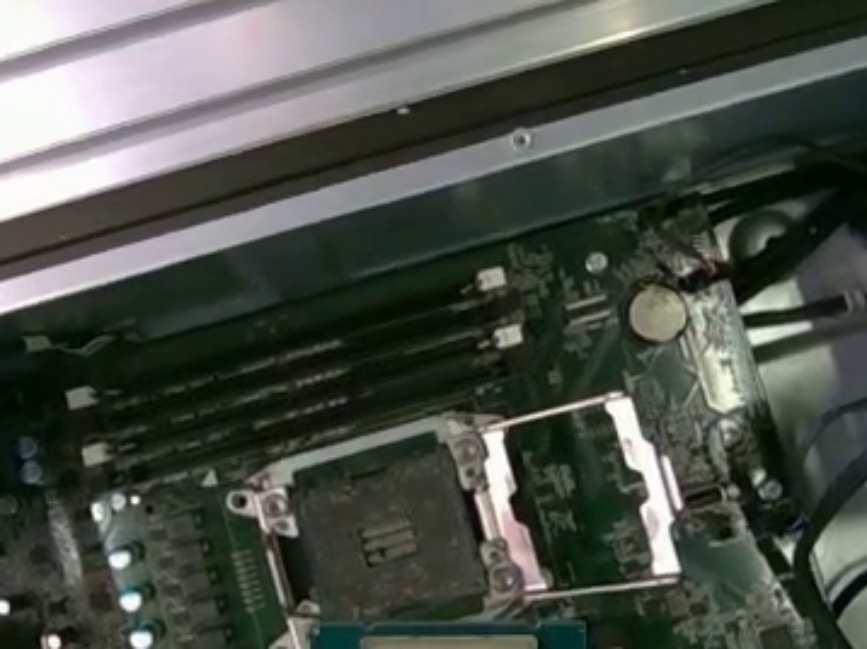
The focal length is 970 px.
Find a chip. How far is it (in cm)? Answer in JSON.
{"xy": [388, 541], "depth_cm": 33.7}
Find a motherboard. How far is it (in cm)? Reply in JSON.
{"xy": [507, 432], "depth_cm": 34.0}
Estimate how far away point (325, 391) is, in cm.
34.3
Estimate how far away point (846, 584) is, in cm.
35.0
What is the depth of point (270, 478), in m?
0.341
